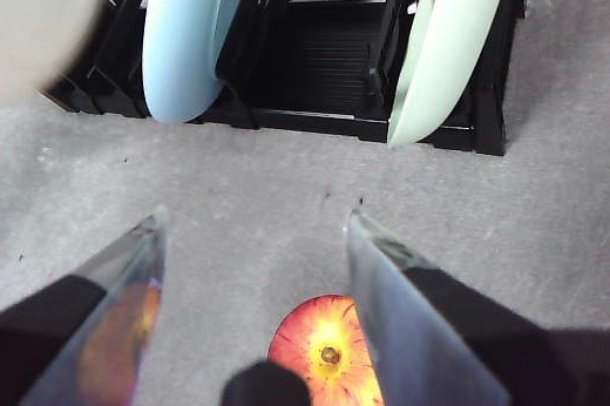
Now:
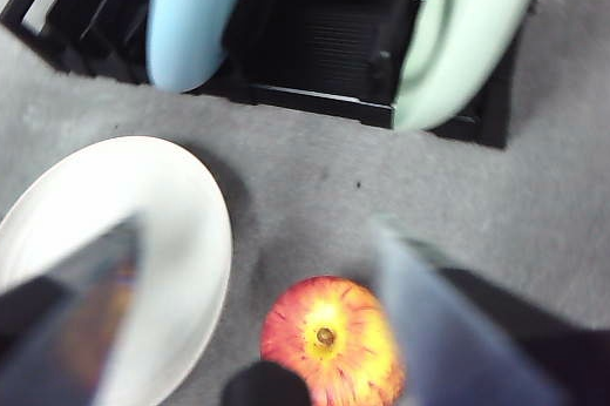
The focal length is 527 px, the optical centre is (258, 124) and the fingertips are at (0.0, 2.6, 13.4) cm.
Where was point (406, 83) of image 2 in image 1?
[398, 97]
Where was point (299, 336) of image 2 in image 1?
[304, 356]
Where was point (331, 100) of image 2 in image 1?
[329, 119]
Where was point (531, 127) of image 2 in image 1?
[529, 131]
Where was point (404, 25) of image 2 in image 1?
[392, 40]
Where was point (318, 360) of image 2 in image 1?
[323, 380]
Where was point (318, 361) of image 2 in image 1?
[324, 381]
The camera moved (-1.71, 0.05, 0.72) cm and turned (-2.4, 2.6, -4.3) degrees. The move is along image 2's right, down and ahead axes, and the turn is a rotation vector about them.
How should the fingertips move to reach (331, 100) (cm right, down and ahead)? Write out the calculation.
Same point in image 1: (329, 119)
Lens distortion: small
Without the rotation = (329, 119) rotated by (2.4, -2.6, 4.3) degrees = (306, 101)
Parallax in x = 306 - 331 = -25 px
Pixels from centre = 306 - 258 = 48 px
Depth = (focal length * move right - pixels from centre * move ahead) / parallax = (527 * (-1.71) - 48 * 0.72) / (-25) = (-901.17 - 34.56) / (-25) = -935.73 / (-25) = 37.4 cm
Right of the camera = (x - centre x) * depth / focal length = (331 - 258) * 37.4 / 527 = 5.2 cm
Down from the camera = (y - centre y) * depth / focal length = (100 - 124) * 37.4 / 527 = -1.7 cm
From the fingertips = (right, down, depth) - fingertips = (5.2, -1.7, 37.4) - (0.0, 2.6, 13.4) = (5.2, -4.3, 24.0) cm
If I closed now, would that point be between the fingertips? no
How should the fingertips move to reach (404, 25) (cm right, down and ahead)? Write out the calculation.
Same point in image 1: (392, 40)
Lens distortion: small
Without the rotation = (392, 40) rotated by (2.4, -2.6, 4.3) degrees = (374, 28)
Parallax in x = 374 - 404 = -30 px
Pixels from centre = 374 - 258 = 116 px
Depth = (focal length * move right - pixels from centre * move ahead) / parallax = (527 * (-1.71) - 116 * 0.72) / (-30) = (-901.17 - 83.52) / (-30) = -984.69 / (-30) = 32.8 cm
Right of the camera = (x - centre x) * depth / focal length = (404 - 258) * 32.8 / 527 = 9.1 cm
Down from the camera = (y - centre y) * depth / focal length = (25 - 124) * 32.8 / 527 = -6.2 cm
From the fingertips = (right, down, depth) - fingertips = (9.1, -6.2, 32.8) - (0.0, 2.6, 13.4) = (9.1, -8.8, 19.4) cm
If I closed now, would that point be between the fingertips? no
